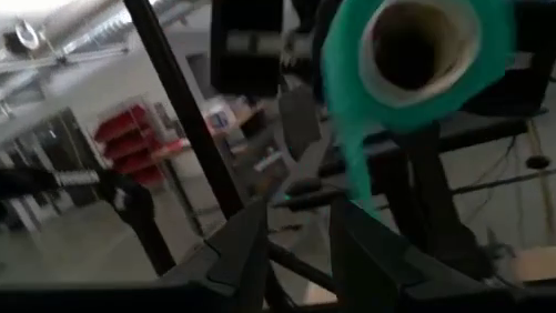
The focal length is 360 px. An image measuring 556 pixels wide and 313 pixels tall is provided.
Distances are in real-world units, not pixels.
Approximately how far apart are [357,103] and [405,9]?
0.029m

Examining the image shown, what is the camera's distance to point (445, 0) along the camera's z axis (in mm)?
100

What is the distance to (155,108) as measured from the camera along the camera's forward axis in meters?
5.107

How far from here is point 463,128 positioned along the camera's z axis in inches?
36.52

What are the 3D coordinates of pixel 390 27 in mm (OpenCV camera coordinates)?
(33, -38, 107)

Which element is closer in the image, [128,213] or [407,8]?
[407,8]

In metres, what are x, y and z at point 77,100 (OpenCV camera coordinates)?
(-2.908, -0.809, 5.000)

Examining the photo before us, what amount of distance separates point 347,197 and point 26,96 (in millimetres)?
5461

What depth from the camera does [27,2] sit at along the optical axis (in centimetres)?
368.7

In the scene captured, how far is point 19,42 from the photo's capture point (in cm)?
412.7

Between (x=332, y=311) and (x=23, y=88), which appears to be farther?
(x=23, y=88)

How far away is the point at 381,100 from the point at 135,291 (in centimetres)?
9.0

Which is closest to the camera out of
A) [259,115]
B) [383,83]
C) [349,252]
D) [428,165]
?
[349,252]

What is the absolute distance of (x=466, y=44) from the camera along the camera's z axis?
0.343ft

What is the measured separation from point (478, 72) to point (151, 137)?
17.709 ft

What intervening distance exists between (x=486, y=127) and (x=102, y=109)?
521.6 centimetres

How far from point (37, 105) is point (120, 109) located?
1.181 meters

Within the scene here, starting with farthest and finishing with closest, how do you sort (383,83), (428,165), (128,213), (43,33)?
(43,33) > (128,213) > (428,165) > (383,83)

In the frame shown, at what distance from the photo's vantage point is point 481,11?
3.90 inches

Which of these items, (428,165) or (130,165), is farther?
(130,165)

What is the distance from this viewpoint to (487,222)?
2.096 meters

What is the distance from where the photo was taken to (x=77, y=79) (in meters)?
4.952

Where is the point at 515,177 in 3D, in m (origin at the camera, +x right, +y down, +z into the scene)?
(1.548, 0.134, 2.408)
